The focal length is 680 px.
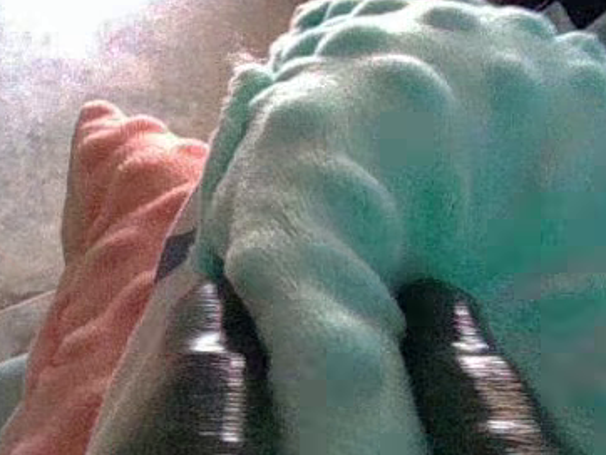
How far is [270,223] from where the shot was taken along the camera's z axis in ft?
0.260

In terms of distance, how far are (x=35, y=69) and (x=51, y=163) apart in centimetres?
11.0

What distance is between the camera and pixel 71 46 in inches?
28.32

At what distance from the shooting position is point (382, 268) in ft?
0.287

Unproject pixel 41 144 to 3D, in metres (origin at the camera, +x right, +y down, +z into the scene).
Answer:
(-0.243, -0.076, 0.624)

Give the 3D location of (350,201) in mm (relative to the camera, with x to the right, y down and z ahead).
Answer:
(6, -3, 83)

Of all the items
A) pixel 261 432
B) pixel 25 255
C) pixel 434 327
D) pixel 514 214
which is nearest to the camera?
pixel 261 432

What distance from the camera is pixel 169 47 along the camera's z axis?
843 millimetres

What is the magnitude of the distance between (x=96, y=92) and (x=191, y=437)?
2.316ft

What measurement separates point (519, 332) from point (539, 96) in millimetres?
38

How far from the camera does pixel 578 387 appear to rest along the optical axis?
0.100 meters

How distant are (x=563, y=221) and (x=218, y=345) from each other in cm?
6.9

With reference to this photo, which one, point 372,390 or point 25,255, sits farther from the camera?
point 25,255

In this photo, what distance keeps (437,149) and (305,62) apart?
2.6 cm

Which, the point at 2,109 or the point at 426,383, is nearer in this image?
the point at 426,383

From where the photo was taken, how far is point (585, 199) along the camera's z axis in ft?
0.369

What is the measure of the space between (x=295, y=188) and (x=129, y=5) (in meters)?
0.813

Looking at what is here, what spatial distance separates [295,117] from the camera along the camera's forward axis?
0.091 meters

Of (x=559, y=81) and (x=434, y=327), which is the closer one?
(x=434, y=327)

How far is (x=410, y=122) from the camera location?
0.314 feet

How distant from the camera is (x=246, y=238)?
0.078m

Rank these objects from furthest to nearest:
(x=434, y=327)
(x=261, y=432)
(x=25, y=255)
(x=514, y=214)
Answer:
(x=25, y=255) → (x=514, y=214) → (x=434, y=327) → (x=261, y=432)

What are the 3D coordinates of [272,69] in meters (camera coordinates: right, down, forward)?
(-0.005, -0.027, 0.117)
